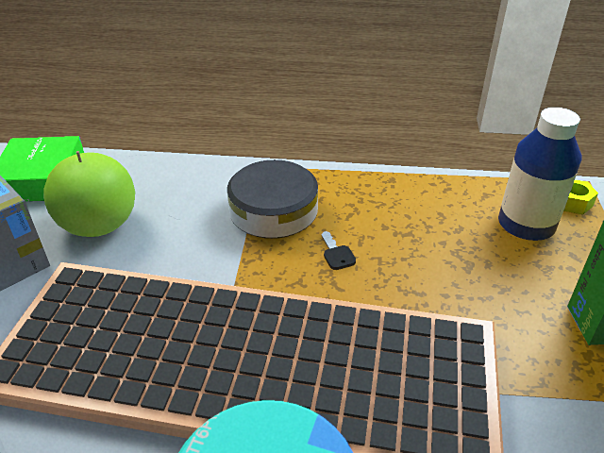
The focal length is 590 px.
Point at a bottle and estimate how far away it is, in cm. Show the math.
Position in the image: (542, 176)
Edges: (521, 238), (564, 109)
Span in the image = √((564 - 521)² + (238 - 109)²) = 136 px
Physical span ≈ 11.9 cm
Distance from the camera = focal length × physical span / span in the image = 590 × 11.9 / 136 = 51.6 cm
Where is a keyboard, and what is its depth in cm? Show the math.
Position in the image: (247, 354)
Edges: (8, 334), (499, 401)
Span in the image = √((499 - 8)² + (401 - 334)²) = 496 px
Physical span ≈ 35.6 cm
Distance from the camera = focal length × physical span / span in the image = 590 × 35.6 / 496 = 42.3 cm
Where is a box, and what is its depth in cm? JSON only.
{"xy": [35, 162], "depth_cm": 58.8}
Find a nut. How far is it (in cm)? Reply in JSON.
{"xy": [580, 197], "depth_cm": 55.3}
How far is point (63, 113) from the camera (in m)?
2.295
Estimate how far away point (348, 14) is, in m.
3.061
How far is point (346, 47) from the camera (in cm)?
274.5
